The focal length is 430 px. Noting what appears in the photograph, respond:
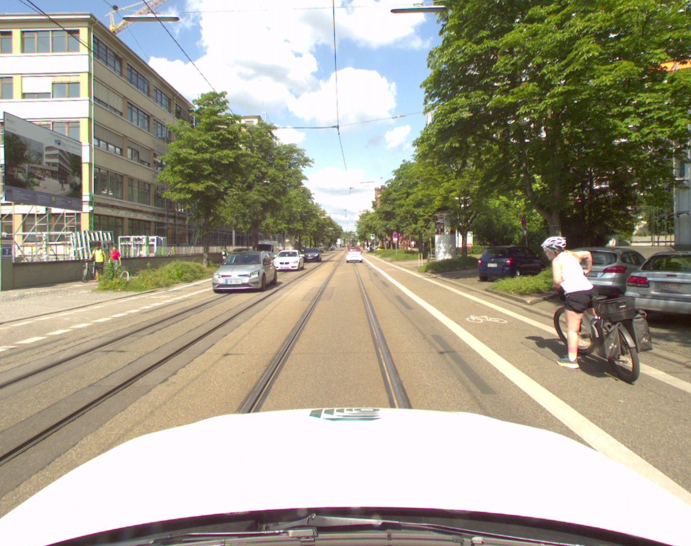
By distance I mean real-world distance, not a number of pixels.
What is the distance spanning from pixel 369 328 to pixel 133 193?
44020 millimetres

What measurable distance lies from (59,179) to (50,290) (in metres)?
6.16

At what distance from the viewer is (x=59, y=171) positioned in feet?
64.5

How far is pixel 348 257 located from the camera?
41.4 m

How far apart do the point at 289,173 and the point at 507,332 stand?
31759 millimetres

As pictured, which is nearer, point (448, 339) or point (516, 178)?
point (448, 339)

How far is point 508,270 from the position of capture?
677 inches

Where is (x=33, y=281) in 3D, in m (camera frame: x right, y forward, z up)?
(-12.77, 17.48, -0.32)

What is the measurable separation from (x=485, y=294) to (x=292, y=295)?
20.2ft

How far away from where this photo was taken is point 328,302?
11.7 meters

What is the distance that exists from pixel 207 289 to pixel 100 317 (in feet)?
21.6

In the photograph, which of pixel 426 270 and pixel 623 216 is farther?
pixel 426 270

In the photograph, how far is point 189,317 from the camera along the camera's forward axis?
969 cm

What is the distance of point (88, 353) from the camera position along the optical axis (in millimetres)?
6464

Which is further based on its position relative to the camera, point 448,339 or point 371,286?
point 371,286

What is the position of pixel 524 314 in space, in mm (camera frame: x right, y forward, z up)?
(4075, 9941, -911)

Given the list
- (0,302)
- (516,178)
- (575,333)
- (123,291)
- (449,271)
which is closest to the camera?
(575,333)

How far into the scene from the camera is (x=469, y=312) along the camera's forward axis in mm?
9978

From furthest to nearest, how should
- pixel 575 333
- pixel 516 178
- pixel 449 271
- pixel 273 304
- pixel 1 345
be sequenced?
pixel 449 271 > pixel 516 178 > pixel 273 304 > pixel 1 345 > pixel 575 333

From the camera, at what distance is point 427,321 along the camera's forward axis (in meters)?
8.79

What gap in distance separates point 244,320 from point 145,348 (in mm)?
2594

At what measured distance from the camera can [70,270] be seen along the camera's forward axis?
19.9m

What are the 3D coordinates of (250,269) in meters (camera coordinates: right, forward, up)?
(-3.30, 14.97, 0.14)
